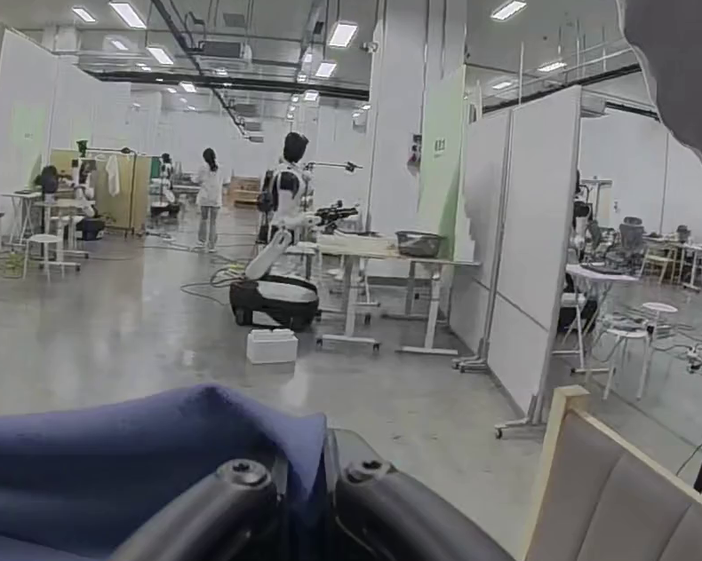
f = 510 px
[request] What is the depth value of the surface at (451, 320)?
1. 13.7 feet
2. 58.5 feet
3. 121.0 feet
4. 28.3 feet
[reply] 1. 13.7 feet
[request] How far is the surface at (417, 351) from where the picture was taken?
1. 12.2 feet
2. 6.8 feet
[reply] 1. 12.2 feet
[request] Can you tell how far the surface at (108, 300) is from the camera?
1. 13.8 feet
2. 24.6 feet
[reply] 1. 13.8 feet
